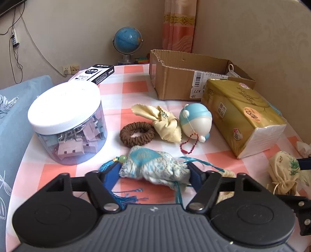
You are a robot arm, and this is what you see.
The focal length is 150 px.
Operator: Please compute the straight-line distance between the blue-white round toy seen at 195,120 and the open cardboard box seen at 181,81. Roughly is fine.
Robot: 10 cm
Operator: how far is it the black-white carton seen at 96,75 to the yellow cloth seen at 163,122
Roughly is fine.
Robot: 24 cm
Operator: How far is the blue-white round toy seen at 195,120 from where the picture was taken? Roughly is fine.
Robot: 18 cm
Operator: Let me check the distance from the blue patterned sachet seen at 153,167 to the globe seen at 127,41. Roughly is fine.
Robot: 99 cm
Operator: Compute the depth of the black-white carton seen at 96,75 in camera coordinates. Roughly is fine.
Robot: 32 cm
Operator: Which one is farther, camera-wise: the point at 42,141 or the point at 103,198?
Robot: the point at 42,141
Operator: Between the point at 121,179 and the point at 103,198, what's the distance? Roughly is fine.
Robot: 9 cm
